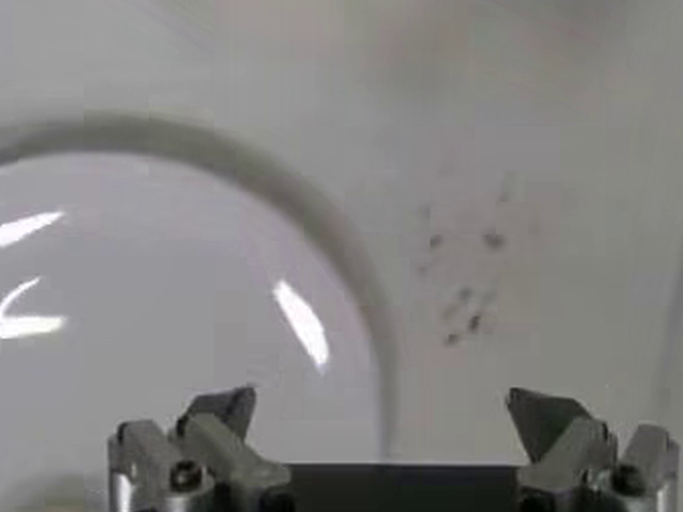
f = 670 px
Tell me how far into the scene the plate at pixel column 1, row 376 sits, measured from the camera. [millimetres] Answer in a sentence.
Relative to the camera, the plate at pixel column 1, row 376 sits at a depth of 381 mm.
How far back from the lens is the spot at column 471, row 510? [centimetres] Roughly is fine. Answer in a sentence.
Along the camera's viewing axis, the spot at column 471, row 510 is 15 cm out.
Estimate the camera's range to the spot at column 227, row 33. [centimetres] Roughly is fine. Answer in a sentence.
From the lens, the spot at column 227, row 33 is about 40 cm away.
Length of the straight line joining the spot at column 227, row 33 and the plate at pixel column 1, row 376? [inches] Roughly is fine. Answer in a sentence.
The actual distance between the spot at column 227, row 33 and the plate at pixel column 1, row 376 is close to 9 in.
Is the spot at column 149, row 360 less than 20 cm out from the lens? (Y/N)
N
